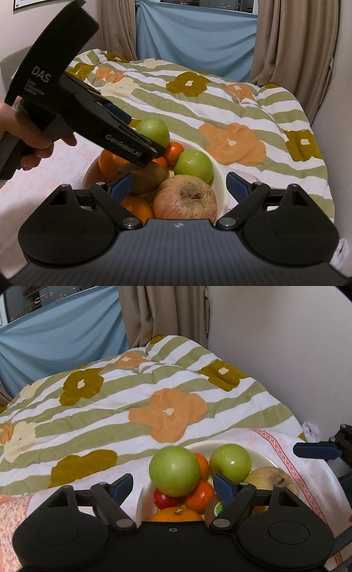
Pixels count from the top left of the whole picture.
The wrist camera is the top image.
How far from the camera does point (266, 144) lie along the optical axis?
56.7 centimetres

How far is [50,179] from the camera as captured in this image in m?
0.220

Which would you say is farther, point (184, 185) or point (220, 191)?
point (220, 191)

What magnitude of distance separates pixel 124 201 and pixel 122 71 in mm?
1209

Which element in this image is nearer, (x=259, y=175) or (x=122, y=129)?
(x=122, y=129)

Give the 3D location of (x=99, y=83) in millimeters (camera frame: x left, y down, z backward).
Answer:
(524, -353, -955)

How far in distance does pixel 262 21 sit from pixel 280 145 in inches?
33.21

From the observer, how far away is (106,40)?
4.581ft

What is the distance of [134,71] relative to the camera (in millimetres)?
1126

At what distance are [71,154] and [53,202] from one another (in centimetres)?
25.2

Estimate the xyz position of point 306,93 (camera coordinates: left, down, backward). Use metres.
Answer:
(-0.964, -0.325, -0.927)

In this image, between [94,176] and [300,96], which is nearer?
[94,176]

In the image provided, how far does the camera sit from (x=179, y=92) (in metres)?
0.857

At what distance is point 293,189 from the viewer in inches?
2.91

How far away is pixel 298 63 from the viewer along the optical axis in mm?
802

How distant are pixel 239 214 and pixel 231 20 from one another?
1.422m

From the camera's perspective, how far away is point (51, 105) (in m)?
0.090
